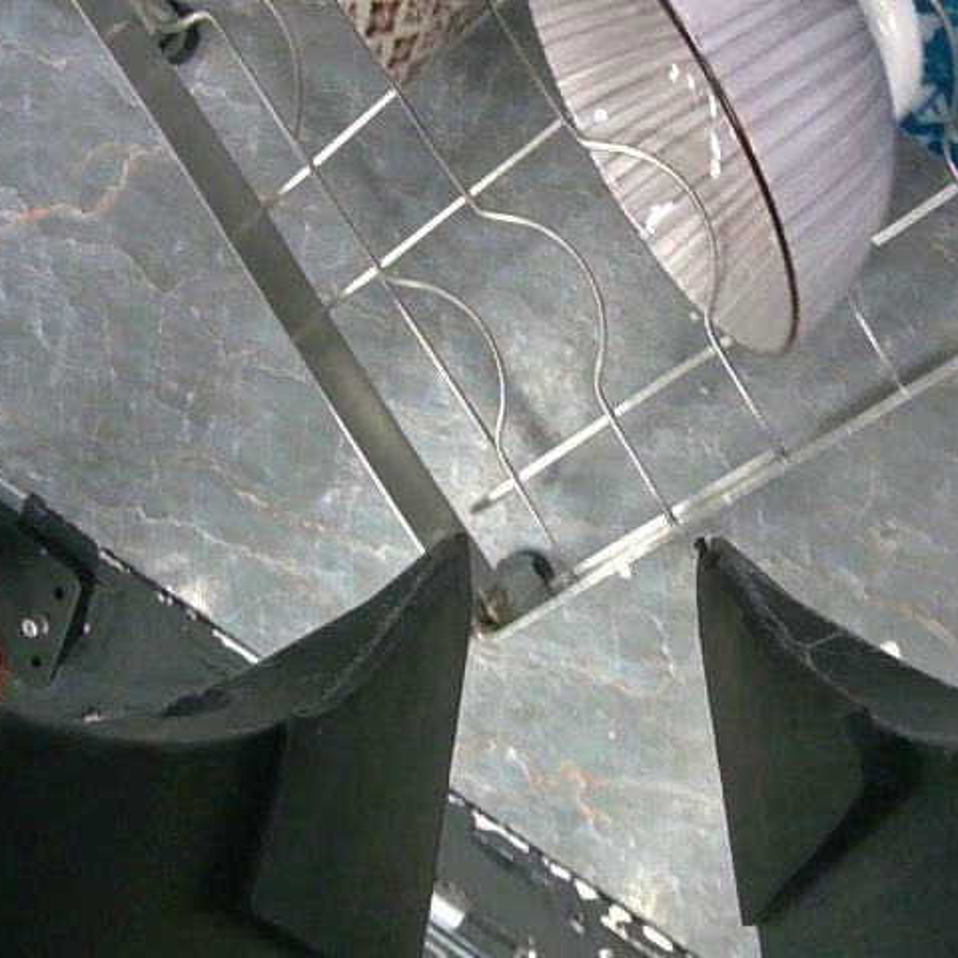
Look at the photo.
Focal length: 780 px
Query: Please say whether the ribbed white bowl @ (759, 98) lies to the right of the robot's hand. Return a boolean.
Result: True
Query: Distance from the jaw tips to the ribbed white bowl along the approach axis?
Result: Still 2.4 inches.
